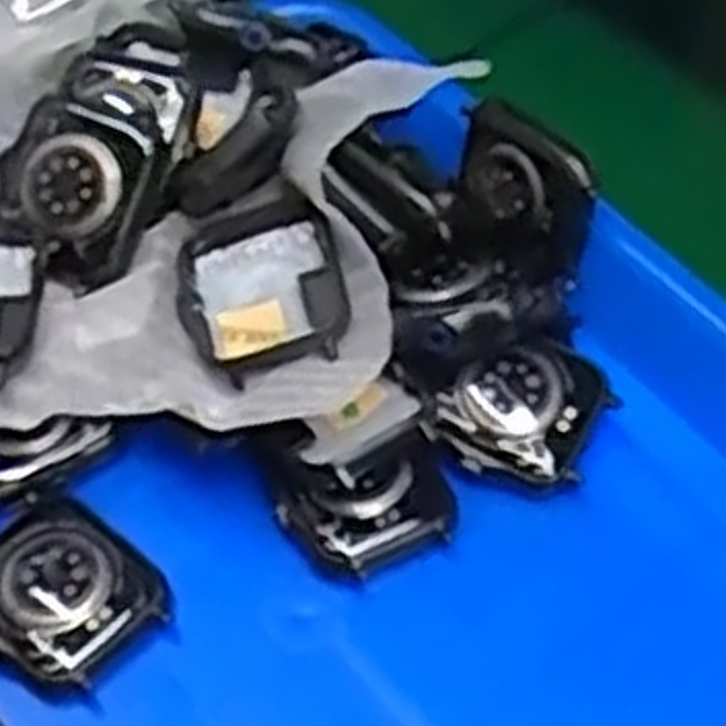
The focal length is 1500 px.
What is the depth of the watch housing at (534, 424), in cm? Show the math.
Endpoints: (434, 404), (614, 404)
True size: about 4.3 cm
Apparent size = 614 - 434 = 180 px
Distance from the camera = focal length * true size / apparent size = 1500 * 4.3 / 180 = 35.8 cm
